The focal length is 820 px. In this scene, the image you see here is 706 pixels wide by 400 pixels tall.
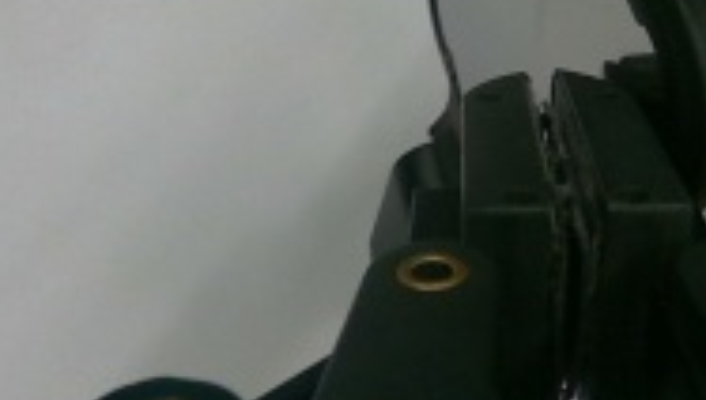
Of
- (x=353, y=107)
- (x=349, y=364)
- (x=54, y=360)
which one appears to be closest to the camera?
(x=349, y=364)

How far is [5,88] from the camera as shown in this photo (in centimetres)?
26.1

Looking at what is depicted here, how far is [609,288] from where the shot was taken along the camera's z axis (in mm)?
82

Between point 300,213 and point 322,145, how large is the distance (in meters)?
0.022

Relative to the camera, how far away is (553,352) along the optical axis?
0.285 feet

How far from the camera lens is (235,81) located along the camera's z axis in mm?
260

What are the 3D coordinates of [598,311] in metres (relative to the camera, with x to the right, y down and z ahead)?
(0.025, 0.012, 0.083)

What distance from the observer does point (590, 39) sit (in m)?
0.127

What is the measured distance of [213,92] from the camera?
258 millimetres

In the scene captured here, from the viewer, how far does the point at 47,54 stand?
265 mm

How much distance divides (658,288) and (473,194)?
0.021 m

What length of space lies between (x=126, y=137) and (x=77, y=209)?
25 mm

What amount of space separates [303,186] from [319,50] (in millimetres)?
46

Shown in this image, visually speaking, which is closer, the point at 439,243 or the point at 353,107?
the point at 439,243

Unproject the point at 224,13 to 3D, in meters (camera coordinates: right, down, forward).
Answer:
(-0.040, -0.060, 0.268)

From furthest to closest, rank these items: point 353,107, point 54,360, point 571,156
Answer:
point 353,107 > point 54,360 > point 571,156

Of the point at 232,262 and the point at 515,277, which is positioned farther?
the point at 232,262

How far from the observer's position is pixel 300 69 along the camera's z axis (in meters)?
0.261

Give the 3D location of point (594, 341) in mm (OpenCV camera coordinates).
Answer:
(25, 15, 84)

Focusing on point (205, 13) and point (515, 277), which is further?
point (205, 13)

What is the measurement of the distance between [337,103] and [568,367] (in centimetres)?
17.7

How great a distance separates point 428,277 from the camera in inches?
3.10

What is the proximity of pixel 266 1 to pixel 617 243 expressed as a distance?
0.685 feet
